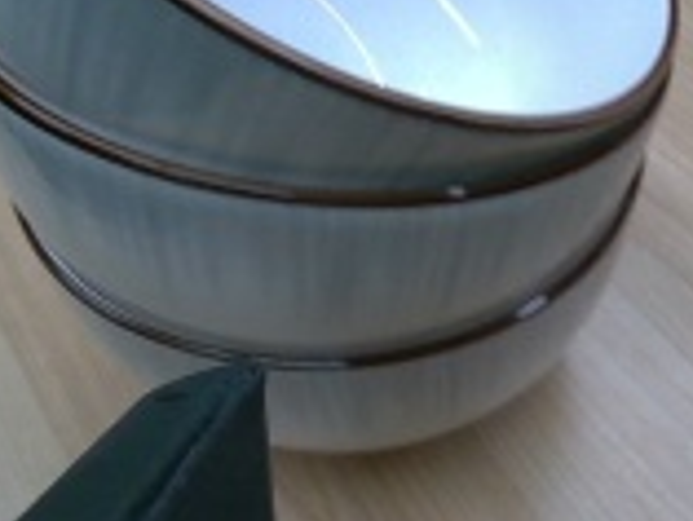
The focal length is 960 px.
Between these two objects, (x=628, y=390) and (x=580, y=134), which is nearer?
(x=580, y=134)

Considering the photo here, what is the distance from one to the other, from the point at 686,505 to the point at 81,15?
150mm

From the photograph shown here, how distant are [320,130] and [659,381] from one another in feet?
0.43

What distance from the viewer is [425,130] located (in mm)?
115

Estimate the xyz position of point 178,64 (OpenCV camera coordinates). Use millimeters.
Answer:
(-17, -21, 112)

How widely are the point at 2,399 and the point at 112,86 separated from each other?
0.13 m

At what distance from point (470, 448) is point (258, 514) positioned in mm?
121

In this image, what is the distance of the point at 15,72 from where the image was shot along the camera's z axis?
0.13 meters

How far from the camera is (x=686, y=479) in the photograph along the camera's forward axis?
0.20m

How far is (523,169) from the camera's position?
0.12m

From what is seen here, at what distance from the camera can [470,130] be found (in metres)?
0.12

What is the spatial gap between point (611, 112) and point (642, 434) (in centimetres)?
9.6

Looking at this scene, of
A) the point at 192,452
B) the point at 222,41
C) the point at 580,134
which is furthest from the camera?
the point at 580,134

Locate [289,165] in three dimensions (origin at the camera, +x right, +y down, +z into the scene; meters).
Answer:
(-0.006, -0.011, 0.119)

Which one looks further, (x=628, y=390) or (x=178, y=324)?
(x=628, y=390)

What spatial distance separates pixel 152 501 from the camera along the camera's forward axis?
7.4cm

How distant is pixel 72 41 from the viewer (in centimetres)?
11.9

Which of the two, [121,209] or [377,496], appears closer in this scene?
[121,209]

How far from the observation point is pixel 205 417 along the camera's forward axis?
0.09 meters

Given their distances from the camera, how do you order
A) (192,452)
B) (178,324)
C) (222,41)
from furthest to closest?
(178,324)
(222,41)
(192,452)

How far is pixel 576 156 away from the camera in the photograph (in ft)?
0.43

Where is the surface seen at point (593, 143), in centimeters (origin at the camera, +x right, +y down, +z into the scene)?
(3.5, -1.6, 13.2)

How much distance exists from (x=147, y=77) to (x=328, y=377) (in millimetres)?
54
